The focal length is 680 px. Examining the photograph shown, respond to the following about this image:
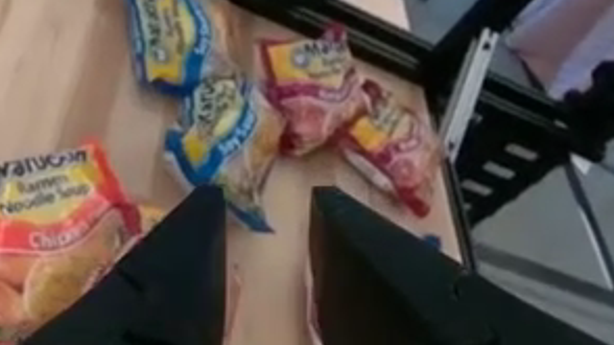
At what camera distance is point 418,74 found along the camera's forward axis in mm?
837

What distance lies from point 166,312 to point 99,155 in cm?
43.3

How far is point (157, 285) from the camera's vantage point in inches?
2.79

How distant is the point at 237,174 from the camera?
0.534 metres

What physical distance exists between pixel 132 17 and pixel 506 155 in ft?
1.823

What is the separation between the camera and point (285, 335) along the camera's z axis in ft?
1.723

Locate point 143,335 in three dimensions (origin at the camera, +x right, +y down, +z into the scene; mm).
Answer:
(-15, 15, 61)

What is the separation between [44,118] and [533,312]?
1.634 feet

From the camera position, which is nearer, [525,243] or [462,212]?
[462,212]

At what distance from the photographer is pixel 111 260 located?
44.9cm

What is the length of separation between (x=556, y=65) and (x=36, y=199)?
2853mm

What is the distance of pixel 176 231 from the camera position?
87 mm

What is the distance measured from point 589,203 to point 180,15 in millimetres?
2569

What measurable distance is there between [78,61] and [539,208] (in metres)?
2.361

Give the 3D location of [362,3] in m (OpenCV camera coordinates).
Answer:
(0.069, -0.220, 0.881)

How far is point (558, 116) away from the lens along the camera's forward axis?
949 millimetres

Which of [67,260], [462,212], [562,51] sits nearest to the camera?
[67,260]

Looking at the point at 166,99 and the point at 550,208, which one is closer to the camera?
the point at 166,99

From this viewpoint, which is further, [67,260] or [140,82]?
[140,82]

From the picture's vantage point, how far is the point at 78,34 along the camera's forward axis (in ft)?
1.903

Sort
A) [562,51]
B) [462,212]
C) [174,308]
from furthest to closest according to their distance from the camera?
[562,51]
[462,212]
[174,308]

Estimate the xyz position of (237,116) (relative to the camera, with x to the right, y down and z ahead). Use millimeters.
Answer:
(-59, -46, 548)

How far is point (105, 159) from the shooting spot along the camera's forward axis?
48.1 cm
